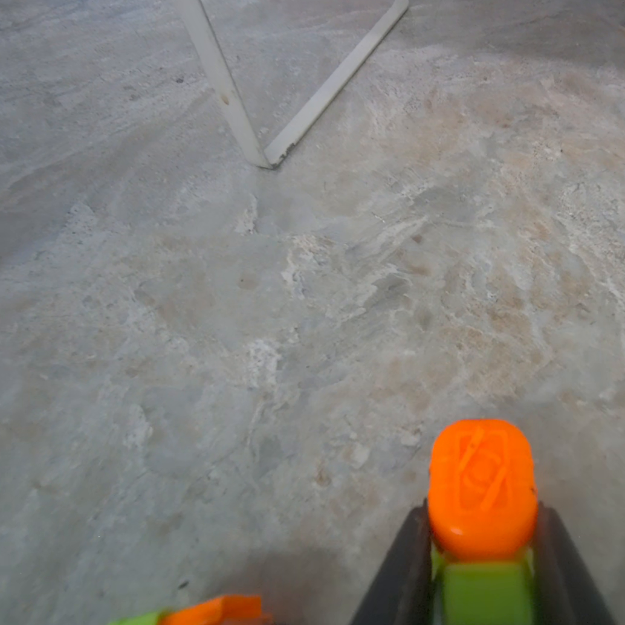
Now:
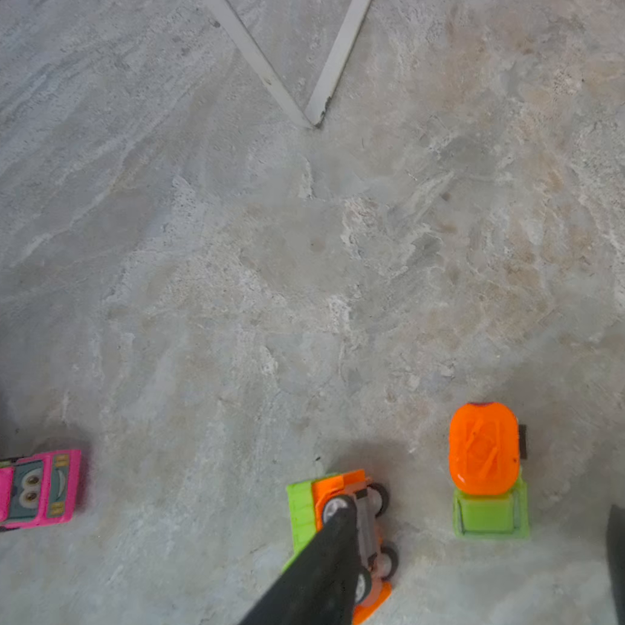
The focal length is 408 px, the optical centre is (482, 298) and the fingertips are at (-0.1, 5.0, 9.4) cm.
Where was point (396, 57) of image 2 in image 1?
[371, 120]
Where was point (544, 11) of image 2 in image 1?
[519, 100]
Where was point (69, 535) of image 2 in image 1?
out of view
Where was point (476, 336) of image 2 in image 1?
[451, 392]
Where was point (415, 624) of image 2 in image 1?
out of view
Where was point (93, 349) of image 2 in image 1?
out of view
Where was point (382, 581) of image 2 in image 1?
out of view
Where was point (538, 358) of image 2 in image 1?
[536, 420]
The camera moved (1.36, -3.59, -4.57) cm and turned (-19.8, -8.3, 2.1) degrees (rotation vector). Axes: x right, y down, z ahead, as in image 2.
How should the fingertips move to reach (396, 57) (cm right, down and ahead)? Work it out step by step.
Match in image 1: (371, 120)
Lens distortion: small
With the camera's turn undone = (371, 120) rotated by (19.8, 8.3, -2.1) degrees = (403, -72)
Parallax in y = -72 - 57 = -129 px
Pixels from centre = -72 - 298 = -370 px
Depth = (focal length * move down - pixels from centre * move ahead) / parallax = (408 * (-3.59) - (-370) * (-4.57)) / (-129) = (-1464.72 - 1690.9) / (-129) = -3155.62 / (-129) = 24.5 cm
Right of the camera ~ -5.2 cm
Down from the camera ~ -13.6 cm
Offset = (right, down, depth) - fingertips = (-5.2, -13.6, 24.5) - (-0.1, 5.0, 9.4) = (-5.1, -18.6, 15.1) cm
Between the fingers? no
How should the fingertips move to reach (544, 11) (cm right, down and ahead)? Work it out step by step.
Match in image 1: (519, 100)
Lens distortion: small
With the camera's turn undone = (519, 100) rotated by (19.8, 8.3, -2.1) degrees = (588, -133)
Parallax in y = -133 - 11 = -144 px
Pixels from centre = -133 - 298 = -431 px
Depth = (focal length * move down - pixels from centre * move ahead) / parallax = (408 * (-3.59) - (-431) * (-4.57)) / (-144) = (-1464.72 - 1969.67) / (-144) = -3434.39 / (-144) = 23.8 cm
Right of the camera ~ 3.6 cm
Down from the camera ~ -15.7 cm
Offset = (right, down, depth) - fingertips = (3.6, -15.7, 23.8) - (-0.1, 5.0, 9.4) = (3.7, -20.7, 14.4) cm
Between the fingers? no
